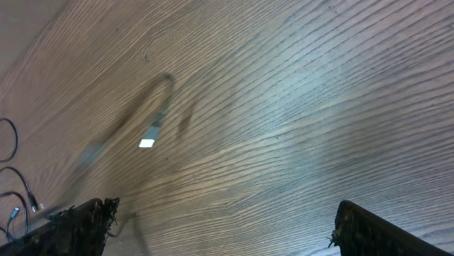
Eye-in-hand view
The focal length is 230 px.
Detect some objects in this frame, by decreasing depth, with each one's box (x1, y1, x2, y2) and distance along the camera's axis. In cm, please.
1. black cable: [0, 166, 39, 212], 54.1 cm
2. black cable: [139, 74, 175, 148], 38.3 cm

